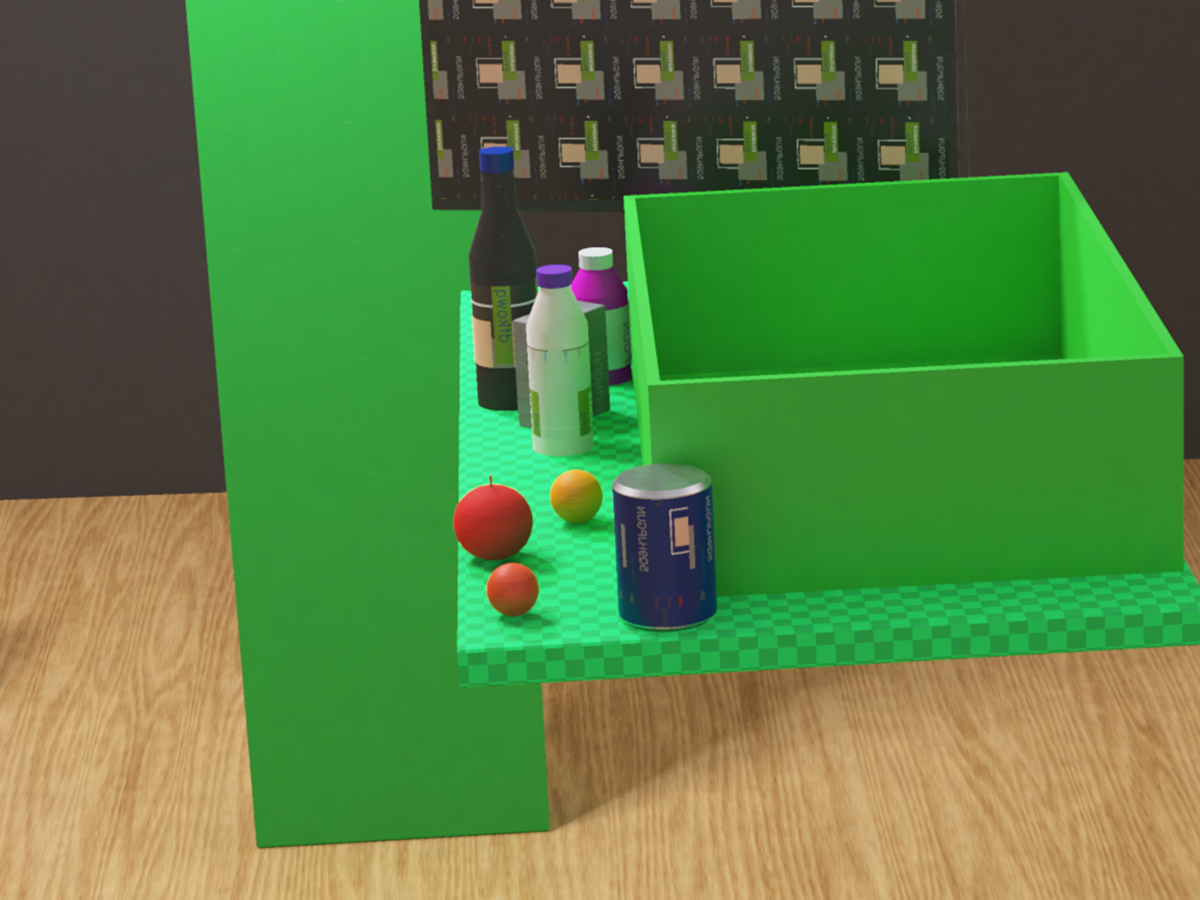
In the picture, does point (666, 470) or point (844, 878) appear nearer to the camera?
point (666, 470)

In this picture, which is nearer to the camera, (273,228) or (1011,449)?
(1011,449)

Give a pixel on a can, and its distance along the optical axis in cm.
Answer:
[664, 547], 271.9 cm

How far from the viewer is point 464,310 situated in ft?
11.918

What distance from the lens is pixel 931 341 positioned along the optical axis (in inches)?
132.69

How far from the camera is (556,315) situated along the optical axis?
123.44 inches

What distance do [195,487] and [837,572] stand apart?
3.222 metres

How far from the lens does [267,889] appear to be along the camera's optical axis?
444.0 cm

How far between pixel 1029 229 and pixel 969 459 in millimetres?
604

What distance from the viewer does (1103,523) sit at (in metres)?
2.801

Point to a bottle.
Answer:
[499, 280]

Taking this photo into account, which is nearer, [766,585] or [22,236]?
[766,585]

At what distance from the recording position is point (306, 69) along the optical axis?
426.5cm

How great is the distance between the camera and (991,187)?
332.9 centimetres

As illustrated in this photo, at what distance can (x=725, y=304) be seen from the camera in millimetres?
3355

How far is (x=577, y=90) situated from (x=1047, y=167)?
2.367 m

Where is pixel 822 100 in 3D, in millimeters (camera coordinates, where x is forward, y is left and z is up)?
(3402, -204, 321)

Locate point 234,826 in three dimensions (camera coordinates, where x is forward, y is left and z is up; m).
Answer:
(4.628, 0.456, -0.470)

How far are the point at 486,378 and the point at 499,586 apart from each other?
55.3 centimetres
